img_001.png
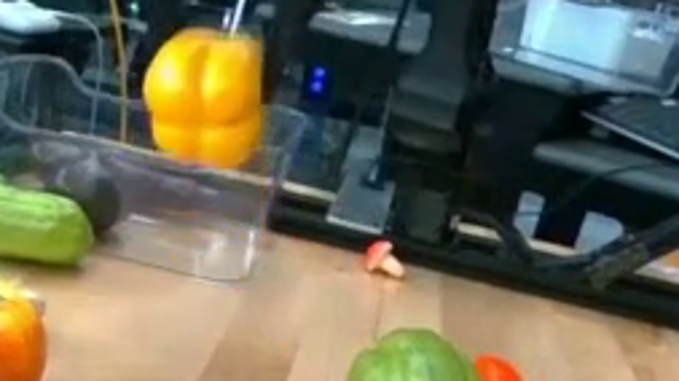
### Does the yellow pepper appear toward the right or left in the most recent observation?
Left

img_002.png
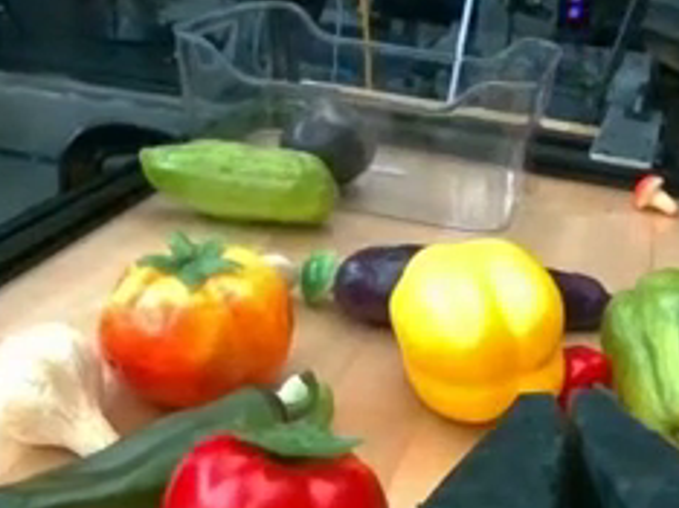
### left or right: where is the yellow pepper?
Right

